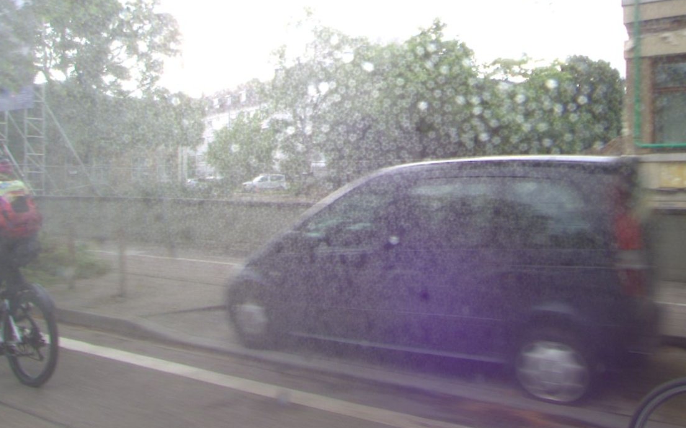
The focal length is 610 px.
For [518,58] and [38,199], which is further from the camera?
[518,58]

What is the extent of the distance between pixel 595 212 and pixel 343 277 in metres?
2.15

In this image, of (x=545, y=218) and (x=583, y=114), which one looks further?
(x=583, y=114)

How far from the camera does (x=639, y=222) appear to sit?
13.6 feet

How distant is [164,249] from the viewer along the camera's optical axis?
1273cm

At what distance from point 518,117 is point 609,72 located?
12949 mm

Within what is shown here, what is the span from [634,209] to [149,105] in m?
34.8

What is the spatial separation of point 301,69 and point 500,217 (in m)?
43.0

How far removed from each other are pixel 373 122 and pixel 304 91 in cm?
664

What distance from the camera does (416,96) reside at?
36.6 meters

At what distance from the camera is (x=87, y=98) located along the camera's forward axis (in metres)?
32.1

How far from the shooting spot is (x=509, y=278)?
15.1 ft

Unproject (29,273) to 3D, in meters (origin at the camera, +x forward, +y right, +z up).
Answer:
(4.84, -2.40, -0.43)

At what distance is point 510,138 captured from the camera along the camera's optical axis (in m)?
62.2

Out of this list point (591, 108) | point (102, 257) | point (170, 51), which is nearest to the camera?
point (102, 257)

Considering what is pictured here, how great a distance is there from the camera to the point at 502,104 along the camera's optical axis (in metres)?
67.8

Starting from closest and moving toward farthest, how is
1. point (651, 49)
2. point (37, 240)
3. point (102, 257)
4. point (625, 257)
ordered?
1. point (625, 257)
2. point (37, 240)
3. point (102, 257)
4. point (651, 49)

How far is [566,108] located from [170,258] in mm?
63992

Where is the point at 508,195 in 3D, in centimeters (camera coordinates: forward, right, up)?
(460, 127, 14)

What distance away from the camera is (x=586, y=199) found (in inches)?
171

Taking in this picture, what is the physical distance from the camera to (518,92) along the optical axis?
6155cm

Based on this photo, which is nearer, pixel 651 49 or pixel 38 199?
pixel 38 199

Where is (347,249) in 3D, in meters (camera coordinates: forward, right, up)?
(5.42, 0.05, -0.30)
